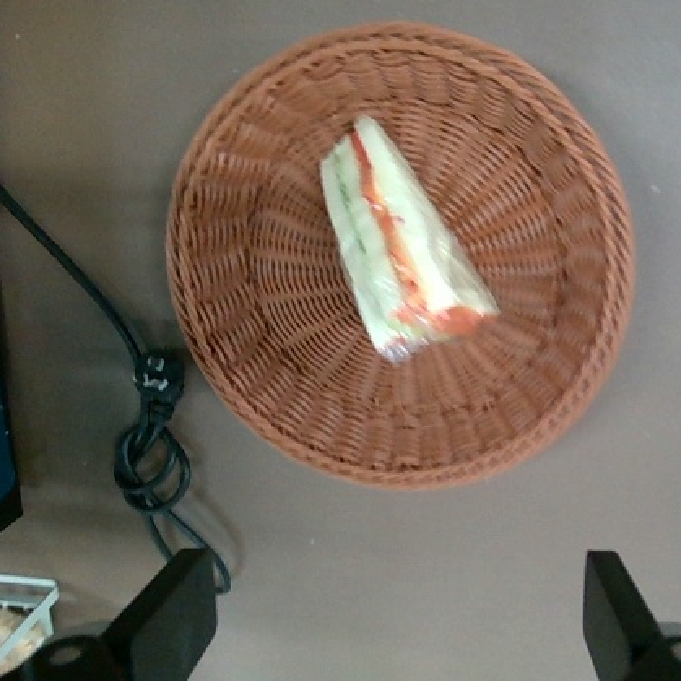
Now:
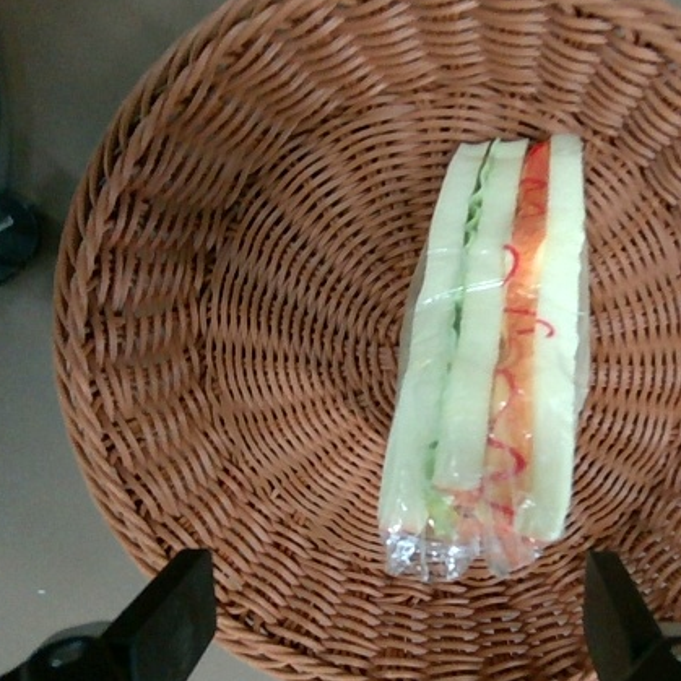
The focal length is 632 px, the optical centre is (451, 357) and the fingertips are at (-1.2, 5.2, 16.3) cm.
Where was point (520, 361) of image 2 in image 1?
[393, 242]
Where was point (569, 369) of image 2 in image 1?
[419, 229]
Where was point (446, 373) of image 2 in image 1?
[368, 272]
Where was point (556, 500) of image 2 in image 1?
[442, 288]
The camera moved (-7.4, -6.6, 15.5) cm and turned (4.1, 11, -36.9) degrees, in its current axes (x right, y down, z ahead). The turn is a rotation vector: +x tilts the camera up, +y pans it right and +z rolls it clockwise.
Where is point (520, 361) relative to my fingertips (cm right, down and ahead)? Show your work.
Same point in image 1: (393, 242)
Lens distortion: small
Corrected for the turn = (393, 242) rotated by (-4.1, -11, 36.9) degrees = (346, 233)
Parallax in x = 346 - 520 = -174 px
Pixels from centre = 346 - 451 = -105 px
Depth = (focal length * move right - pixels from centre * move ahead) / parallax = (632 * (-7.4) - (-105) * 15.5) / (-174) = (-4676.8 - (-1627.5)) / (-174) = -3049.3 / (-174) = 17.5 cm
Right of the camera = (x - centre x) * depth / focal length = (520 - 451) * 17.5 / 632 = 1.9 cm
Down from the camera = (y - centre y) * depth / focal length = (361 - 357) * 17.5 / 632 = 0.1 cm
From the fingertips = (right, down, depth) - fingertips = (1.9, 0.1, 17.5) - (-1.2, 5.2, 16.3) = (3.1, -5.1, 1.2) cm
If I closed now, would that point be between the fingertips? no
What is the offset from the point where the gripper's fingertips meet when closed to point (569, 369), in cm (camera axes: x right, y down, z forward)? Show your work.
Same point in image 1: (419, 229)
Lens distortion: small
Corrected for the turn = (419, 229) rotated by (-4.1, -11, 36.9) degrees = (375, 240)
Parallax in x = 375 - 569 = -194 px
Pixels from centre = 375 - 451 = -76 px
Depth = (focal length * move right - pixels from centre * move ahead) / parallax = (632 * (-7.4) - (-76) * 15.5) / (-194) = (-4676.8 - (-1178)) / (-194) = -3498.8 / (-194) = 18.0 cm
Right of the camera = (x - centre x) * depth / focal length = (569 - 451) * 18.0 / 632 = 3.4 cm
Down from the camera = (y - centre y) * depth / focal length = (369 - 357) * 18.0 / 632 = 0.3 cm
From the fingertips = (right, down, depth) - fingertips = (3.4, 0.3, 18.0) - (-1.2, 5.2, 16.3) = (4.6, -4.9, 1.7) cm
If I closed now, would that point be between the fingertips? no
